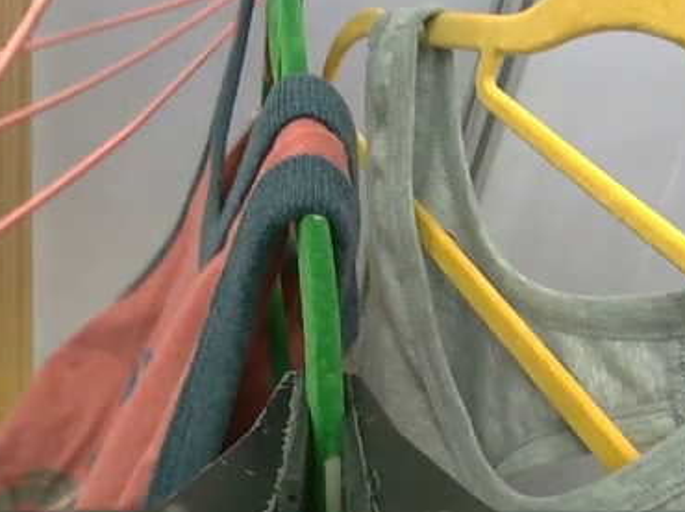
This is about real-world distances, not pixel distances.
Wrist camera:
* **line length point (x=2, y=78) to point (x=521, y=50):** 12.7 inches
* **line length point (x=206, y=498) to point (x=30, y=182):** 17.6 inches
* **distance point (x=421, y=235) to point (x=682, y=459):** 5.0 inches
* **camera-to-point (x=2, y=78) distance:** 16.9 inches
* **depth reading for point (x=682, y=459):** 7.0 inches
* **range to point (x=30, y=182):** 18.8 inches
